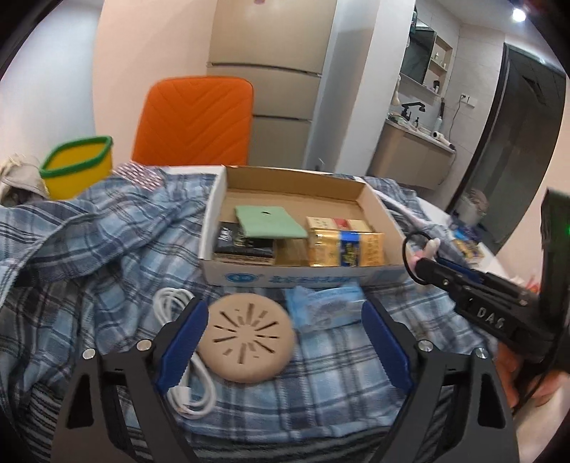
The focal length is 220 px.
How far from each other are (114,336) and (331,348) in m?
0.190

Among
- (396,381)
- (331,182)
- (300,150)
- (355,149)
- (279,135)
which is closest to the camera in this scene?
(396,381)

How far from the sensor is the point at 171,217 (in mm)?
252

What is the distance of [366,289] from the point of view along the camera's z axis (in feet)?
0.762

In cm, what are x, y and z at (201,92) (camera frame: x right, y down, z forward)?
(-22.2, -39.8, 45.7)

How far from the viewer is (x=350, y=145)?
1178 mm

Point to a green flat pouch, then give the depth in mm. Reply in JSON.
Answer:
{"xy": [269, 223], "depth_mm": 251}

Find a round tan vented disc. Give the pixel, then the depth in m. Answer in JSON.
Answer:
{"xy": [246, 338], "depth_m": 0.162}

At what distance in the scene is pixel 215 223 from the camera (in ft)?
0.812

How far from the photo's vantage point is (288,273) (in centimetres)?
20.2

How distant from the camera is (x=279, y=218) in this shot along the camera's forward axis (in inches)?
10.59

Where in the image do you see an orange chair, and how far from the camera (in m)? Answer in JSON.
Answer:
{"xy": [196, 121], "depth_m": 0.496}

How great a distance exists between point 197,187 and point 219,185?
0.072 metres

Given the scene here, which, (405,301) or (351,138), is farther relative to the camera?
(351,138)

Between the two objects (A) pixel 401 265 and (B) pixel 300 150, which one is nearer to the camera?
(A) pixel 401 265

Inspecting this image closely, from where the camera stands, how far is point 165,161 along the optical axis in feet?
1.792

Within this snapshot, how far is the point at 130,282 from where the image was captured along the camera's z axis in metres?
0.168

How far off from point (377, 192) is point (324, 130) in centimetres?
116.5

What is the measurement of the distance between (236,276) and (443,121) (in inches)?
90.36

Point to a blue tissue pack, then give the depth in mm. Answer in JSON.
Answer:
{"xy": [324, 306], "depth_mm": 182}

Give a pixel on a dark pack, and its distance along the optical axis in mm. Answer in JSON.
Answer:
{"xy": [242, 244], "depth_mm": 226}

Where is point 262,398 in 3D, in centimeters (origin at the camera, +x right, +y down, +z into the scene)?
(-1.7, 12.3, 13.8)

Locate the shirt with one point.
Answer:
(89,249)
